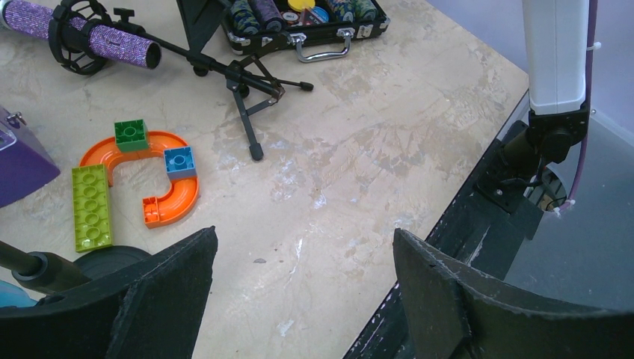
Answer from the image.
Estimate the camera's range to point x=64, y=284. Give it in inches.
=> 8.8
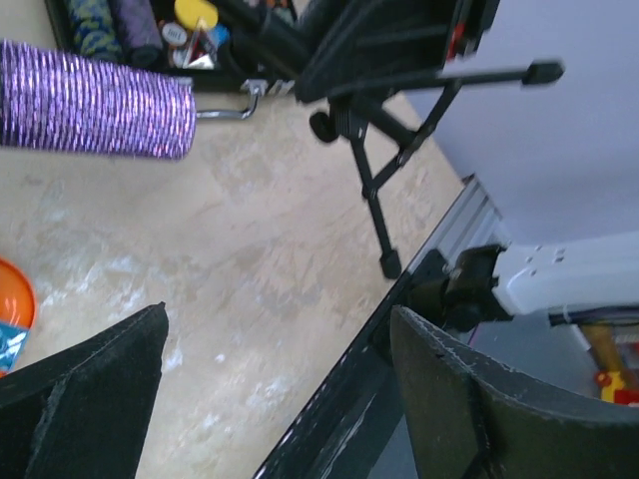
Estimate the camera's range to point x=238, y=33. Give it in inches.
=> 7.5
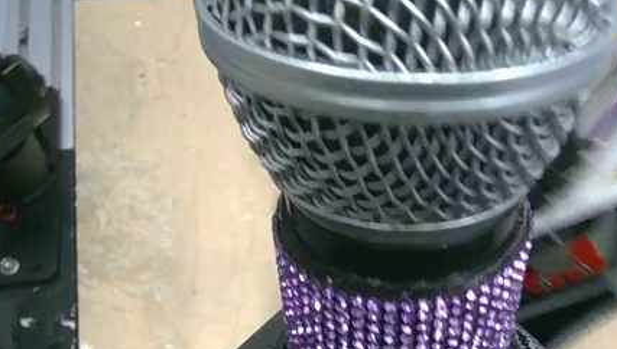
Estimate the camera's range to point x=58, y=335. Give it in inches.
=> 20.2
